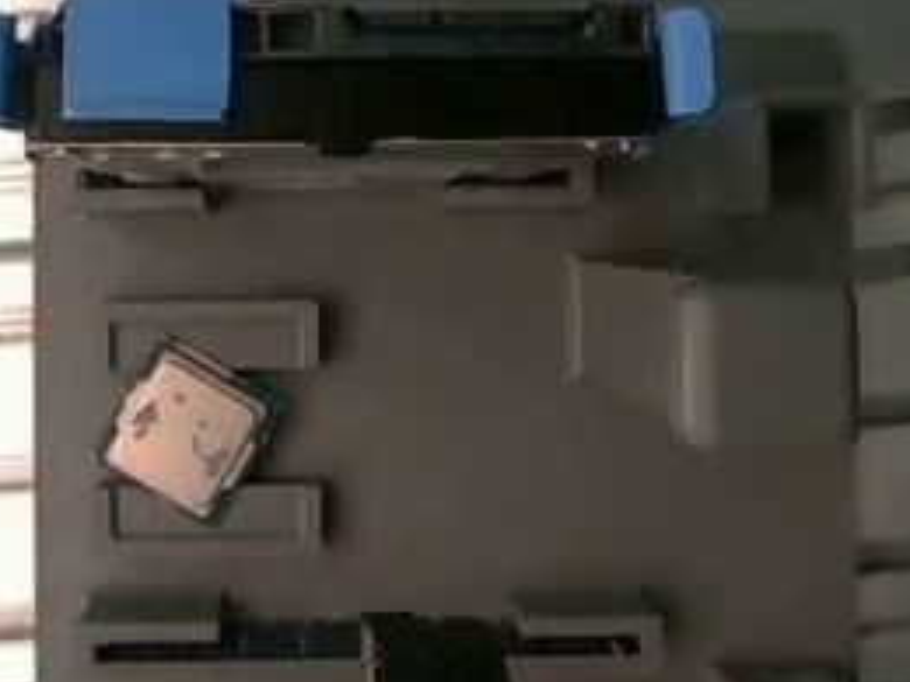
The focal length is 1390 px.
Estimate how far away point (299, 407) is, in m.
0.36
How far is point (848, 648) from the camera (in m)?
0.37
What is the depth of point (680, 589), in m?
0.37
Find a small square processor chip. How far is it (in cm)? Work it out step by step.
Pixel: (183, 435)
Edges: (124, 396), (258, 464)
Size in pixels = √((258 − 124)² + (464 − 396)²) = 150 px
Actual size ≈ 3.8 cm
Depth = focal length × actual size / size in pixels = 1390 × 3.8 / 150 = 35.2 cm
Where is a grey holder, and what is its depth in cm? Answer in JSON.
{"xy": [400, 313], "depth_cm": 36.7}
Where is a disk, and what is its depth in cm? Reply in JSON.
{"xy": [337, 75], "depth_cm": 22.1}
